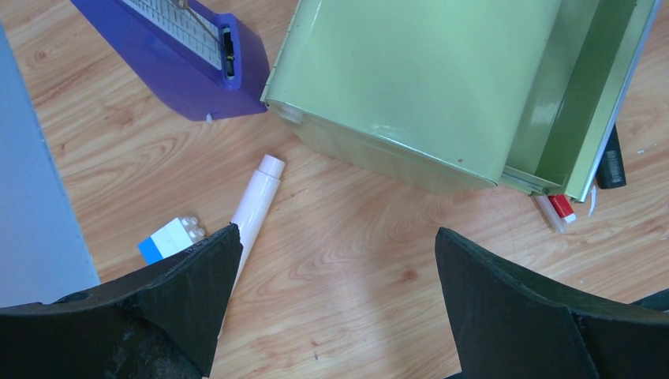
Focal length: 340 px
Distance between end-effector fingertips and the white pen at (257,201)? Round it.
24 cm from the fingertips.
